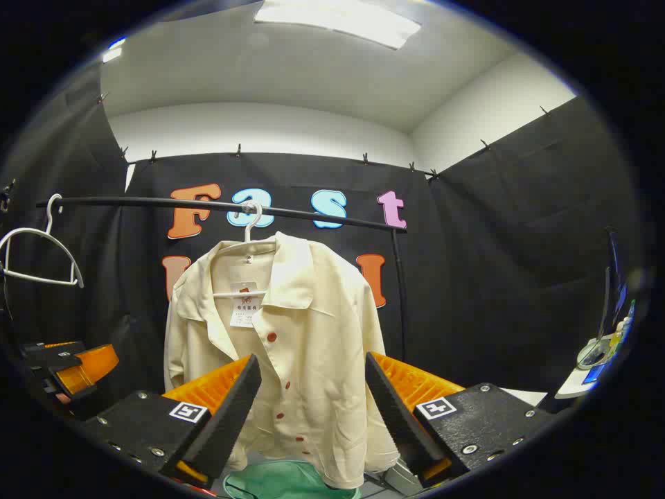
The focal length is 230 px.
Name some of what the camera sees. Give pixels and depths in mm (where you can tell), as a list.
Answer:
- green laundry hamper (280, 482)
- cream button-up shirt (287, 360): 313 mm
- black rail (210, 204): 399 mm
- empty white hanger (37, 260)
- vertical rail post (401, 291)

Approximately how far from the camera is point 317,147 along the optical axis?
6.892 feet

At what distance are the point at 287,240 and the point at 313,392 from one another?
0.308 metres

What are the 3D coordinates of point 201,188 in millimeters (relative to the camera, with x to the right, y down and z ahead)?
(-726, -398, 1054)

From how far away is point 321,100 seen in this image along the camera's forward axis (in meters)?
2.081

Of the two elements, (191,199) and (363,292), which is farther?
(191,199)

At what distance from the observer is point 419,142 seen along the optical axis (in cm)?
253.9

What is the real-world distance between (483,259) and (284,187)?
134.8 centimetres

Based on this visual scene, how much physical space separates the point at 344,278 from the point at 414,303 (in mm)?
1097

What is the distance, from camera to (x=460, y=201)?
1.403 metres

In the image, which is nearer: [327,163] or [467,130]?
[327,163]

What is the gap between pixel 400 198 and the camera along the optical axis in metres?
1.483

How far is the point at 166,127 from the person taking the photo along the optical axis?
51.78 inches

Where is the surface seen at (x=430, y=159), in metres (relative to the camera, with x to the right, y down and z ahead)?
(1.243, -1.263, 2.358)

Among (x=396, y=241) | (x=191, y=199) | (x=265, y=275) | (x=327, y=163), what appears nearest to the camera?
(x=265, y=275)

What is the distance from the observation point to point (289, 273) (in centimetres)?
34.6

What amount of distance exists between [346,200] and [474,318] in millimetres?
1189

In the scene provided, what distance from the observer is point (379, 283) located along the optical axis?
123.3 cm
